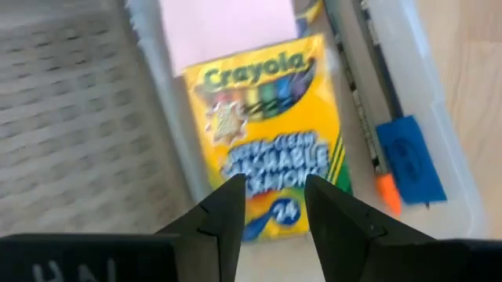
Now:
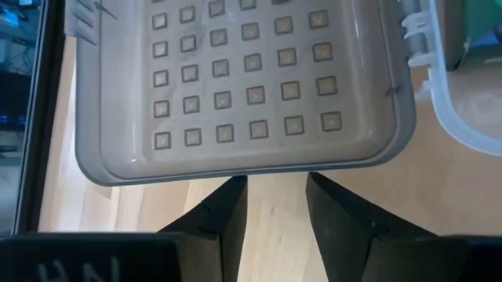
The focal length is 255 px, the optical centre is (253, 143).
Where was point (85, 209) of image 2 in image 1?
out of view
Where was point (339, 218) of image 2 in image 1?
on the gripper
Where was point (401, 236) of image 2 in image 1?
on the gripper
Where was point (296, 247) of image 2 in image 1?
out of view
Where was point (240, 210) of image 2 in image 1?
on the gripper
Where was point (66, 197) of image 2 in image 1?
out of view
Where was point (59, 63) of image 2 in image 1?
out of view
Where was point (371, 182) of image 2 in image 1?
hidden
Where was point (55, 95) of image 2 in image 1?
out of view
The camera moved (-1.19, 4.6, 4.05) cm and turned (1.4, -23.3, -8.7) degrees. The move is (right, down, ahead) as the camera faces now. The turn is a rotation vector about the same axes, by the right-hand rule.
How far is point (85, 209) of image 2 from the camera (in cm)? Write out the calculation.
Match in image 1: out of view, so can't triangulate
Depth ~ 26.4 cm
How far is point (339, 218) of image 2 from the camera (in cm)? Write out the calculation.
Match in image 1: it moves with the camera, so can't triangulate
Depth ~ 7.4 cm
